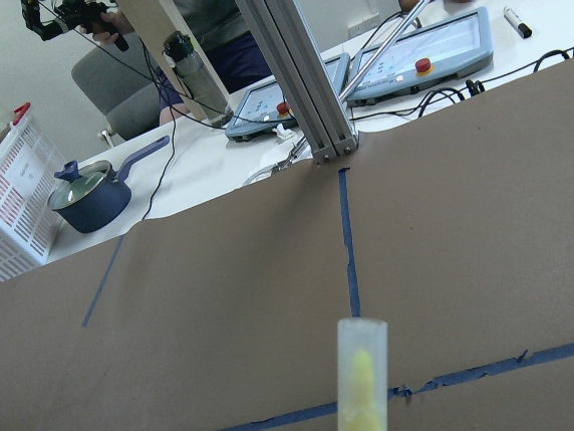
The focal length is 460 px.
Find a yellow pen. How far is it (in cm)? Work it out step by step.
Location: (362, 347)
Edges: (338, 400), (386, 400)
Size in the image = 386 - 338 = 48 px
Physical size ~ 1.3 cm
Distance = focal length * physical size / size in the image = 460 * 1.3 / 48 = 12.5 cm
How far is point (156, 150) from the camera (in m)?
1.226
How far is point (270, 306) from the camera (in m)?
0.523
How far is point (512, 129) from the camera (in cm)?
56.2
